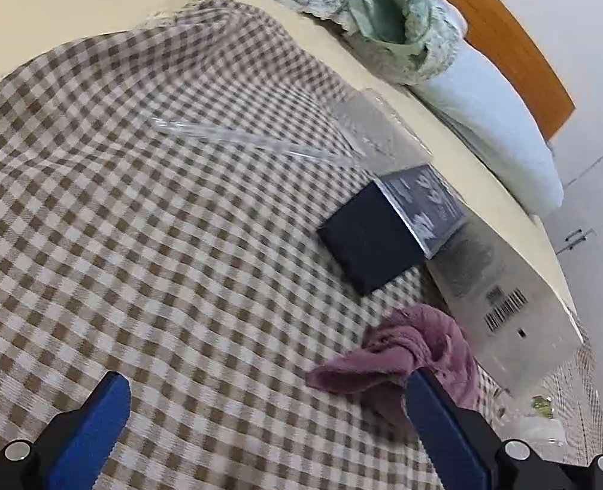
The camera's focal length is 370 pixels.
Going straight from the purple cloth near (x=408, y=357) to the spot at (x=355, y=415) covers 47 mm.
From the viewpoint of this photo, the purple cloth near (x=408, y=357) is 191 mm away.
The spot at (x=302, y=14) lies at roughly 779 mm from the camera.
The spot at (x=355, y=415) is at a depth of 198 mm.
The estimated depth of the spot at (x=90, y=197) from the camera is 170 mm.
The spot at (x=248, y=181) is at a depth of 251 mm.
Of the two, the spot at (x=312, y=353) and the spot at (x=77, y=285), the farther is the spot at (x=312, y=353).
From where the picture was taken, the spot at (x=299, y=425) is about 172 mm away.
